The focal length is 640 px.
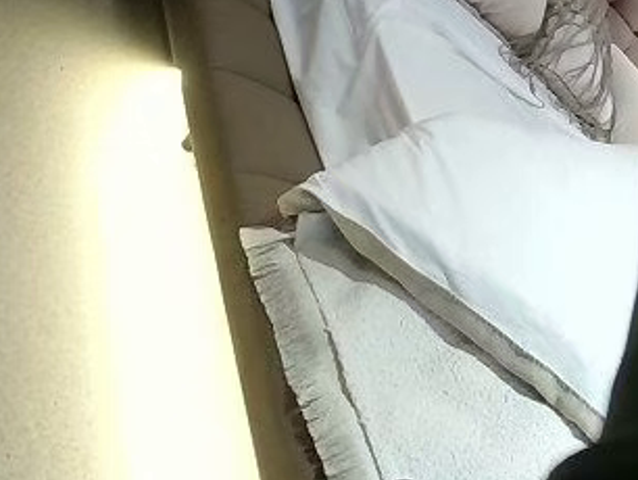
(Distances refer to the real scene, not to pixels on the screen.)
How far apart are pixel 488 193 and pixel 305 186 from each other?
0.199 metres

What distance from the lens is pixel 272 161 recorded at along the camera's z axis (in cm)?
86.4

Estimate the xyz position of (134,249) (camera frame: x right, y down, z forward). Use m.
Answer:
(-0.249, 0.017, 0.883)

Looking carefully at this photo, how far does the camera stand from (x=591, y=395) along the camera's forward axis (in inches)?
22.60

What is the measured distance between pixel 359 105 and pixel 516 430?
0.519 meters

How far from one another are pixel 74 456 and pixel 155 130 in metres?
0.552

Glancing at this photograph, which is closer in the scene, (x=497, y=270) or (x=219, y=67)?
(x=497, y=270)

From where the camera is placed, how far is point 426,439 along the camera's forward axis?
22.02 inches

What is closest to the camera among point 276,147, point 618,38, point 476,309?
point 476,309

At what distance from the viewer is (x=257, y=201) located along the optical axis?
0.797 metres

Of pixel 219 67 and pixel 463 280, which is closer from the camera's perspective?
pixel 463 280

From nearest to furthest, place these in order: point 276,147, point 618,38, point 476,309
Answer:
point 476,309
point 276,147
point 618,38

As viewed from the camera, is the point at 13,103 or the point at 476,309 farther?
the point at 13,103

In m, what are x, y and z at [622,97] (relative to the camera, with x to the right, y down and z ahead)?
(0.804, -0.369, 1.737)

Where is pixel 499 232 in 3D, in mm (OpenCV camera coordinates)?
(187, -6, 660)

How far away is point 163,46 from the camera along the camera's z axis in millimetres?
1193

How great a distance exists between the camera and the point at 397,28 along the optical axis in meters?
1.006

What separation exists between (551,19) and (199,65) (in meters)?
0.934

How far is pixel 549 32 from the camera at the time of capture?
1.512 meters

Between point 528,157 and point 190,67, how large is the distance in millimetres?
482

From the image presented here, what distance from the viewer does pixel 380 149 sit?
71.7 cm

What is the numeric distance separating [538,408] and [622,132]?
1.343 metres

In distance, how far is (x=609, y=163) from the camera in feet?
3.105
